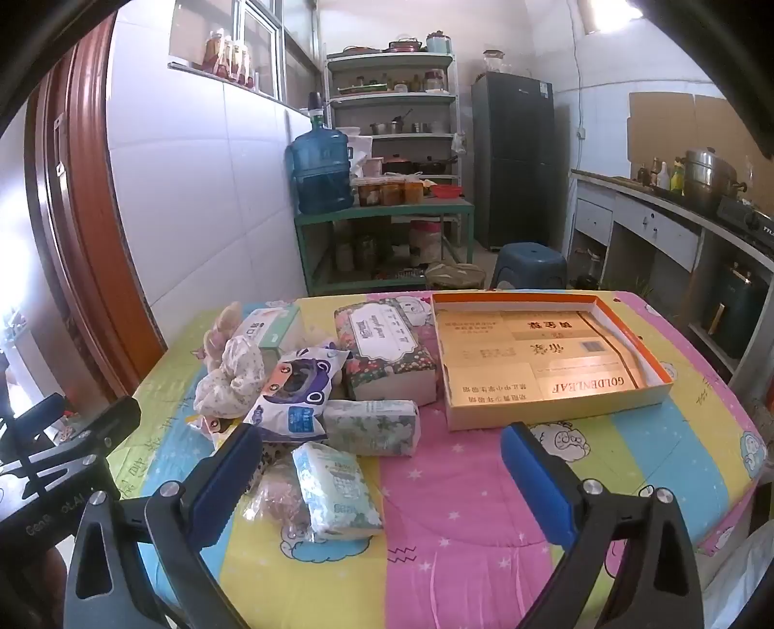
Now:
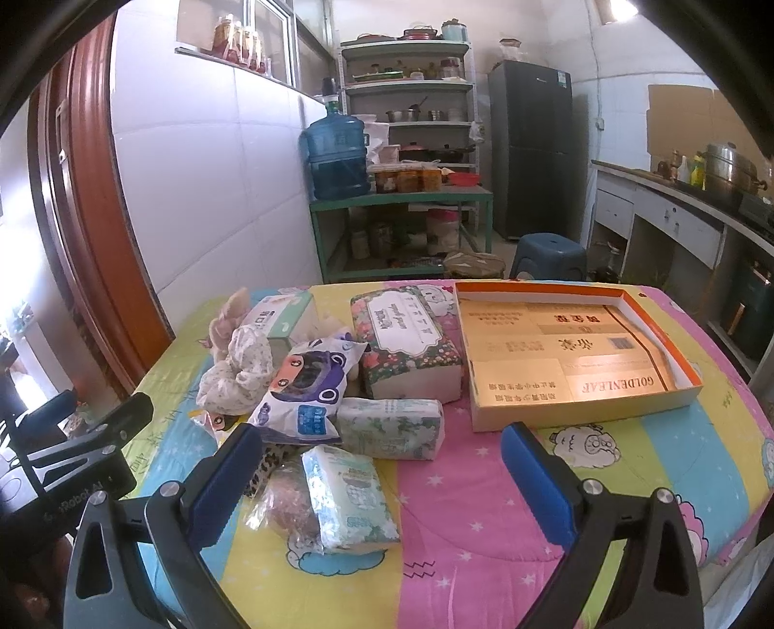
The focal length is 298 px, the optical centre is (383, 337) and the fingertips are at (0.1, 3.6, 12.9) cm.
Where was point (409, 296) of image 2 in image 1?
[388, 308]
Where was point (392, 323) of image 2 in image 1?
[372, 333]
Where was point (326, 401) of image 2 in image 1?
[313, 402]
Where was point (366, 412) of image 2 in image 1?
[349, 413]
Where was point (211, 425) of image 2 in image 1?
[208, 428]
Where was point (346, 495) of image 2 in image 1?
[333, 485]
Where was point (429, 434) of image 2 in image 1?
[406, 431]
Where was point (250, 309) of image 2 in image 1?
[241, 321]
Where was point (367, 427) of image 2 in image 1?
[351, 426]
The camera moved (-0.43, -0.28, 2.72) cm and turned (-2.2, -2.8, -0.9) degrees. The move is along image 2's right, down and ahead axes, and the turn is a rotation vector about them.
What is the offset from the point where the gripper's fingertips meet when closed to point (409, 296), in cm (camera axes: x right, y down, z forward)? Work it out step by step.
Match in image 1: (388, 308)
Lens distortion: small
Without the rotation = (388, 308) rotated by (2.2, 2.8, 0.9) degrees = (403, 297)
Shift in x = 403 − 409 = -6 px, too small to triangulate
Depth ≈ 33.0 cm
Right of the camera = (x − centre x) × depth ÷ focal length = (409 − 383) × 33.0 ÷ 298 = 2.9 cm
Down from the camera = (y − centre y) × depth ÷ focal length = (296 − 337) × 33.0 ÷ 298 = -4.5 cm
Offset = (right, down, depth) − fingertips = (2.9, -4.5, 33.0) − (0.1, 3.6, 12.9) = (2.8, -8.1, 20.1) cm
Between the fingers? no
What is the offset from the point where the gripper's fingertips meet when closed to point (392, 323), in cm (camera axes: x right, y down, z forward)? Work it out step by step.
Match in image 1: (372, 333)
Lens distortion: small
Without the rotation = (372, 333) rotated by (2.2, 2.8, 0.9) degrees = (387, 321)
Shift in x = 387 − 392 = -5 px, too small to triangulate
Depth ≈ 28.6 cm
Right of the camera = (x − centre x) × depth ÷ focal length = (392 − 383) × 28.6 ÷ 298 = 0.9 cm
Down from the camera = (y − centre y) × depth ÷ focal length = (323 − 337) × 28.6 ÷ 298 = -1.3 cm
Offset = (right, down, depth) − fingertips = (0.9, -1.3, 28.6) − (0.1, 3.6, 12.9) = (0.8, -4.9, 15.7) cm
Between the fingers? no
